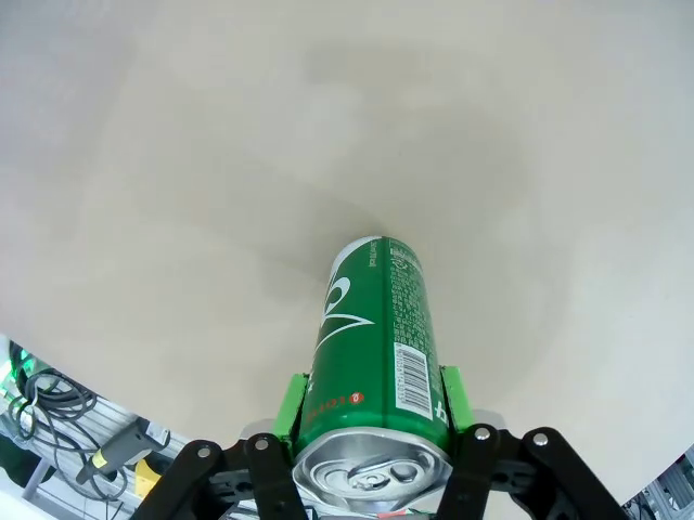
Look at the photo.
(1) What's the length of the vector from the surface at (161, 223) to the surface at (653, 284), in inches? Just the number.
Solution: 13.7
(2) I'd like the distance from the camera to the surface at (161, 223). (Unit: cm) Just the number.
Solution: 23.0
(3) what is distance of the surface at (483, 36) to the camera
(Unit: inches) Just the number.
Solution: 6.7
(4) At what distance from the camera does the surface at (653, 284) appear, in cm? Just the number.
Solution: 22.8
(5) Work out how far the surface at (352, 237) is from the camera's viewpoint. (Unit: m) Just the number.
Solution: 0.227
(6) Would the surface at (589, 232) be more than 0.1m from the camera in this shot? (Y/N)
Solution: Y
